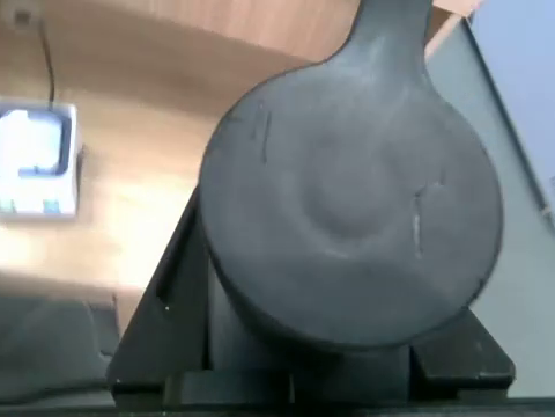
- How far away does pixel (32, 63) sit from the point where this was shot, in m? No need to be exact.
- 0.51 metres, roughly.
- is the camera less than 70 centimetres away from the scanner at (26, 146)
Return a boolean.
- true
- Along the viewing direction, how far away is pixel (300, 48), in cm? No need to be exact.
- That's 65 centimetres.
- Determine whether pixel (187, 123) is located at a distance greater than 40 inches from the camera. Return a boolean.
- false
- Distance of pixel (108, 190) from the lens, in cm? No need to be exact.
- It's roughly 47 centimetres from the lens.
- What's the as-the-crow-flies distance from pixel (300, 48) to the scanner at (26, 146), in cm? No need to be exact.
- The distance is about 46 centimetres.
